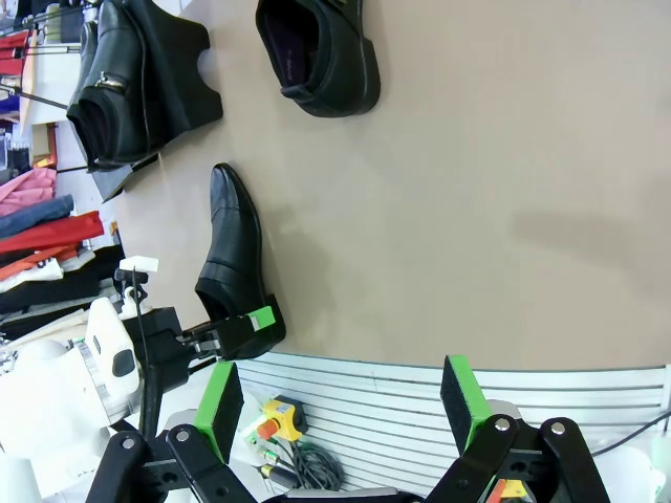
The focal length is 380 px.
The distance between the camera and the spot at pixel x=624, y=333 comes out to 26.4 cm.
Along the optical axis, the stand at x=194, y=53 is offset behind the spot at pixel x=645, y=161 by 25.0 cm.
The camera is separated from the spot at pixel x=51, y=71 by 200.9 cm.
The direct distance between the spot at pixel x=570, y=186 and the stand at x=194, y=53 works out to 50.6 cm.
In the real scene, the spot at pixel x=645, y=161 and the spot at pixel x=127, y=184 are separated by 92.1 cm, point to point.
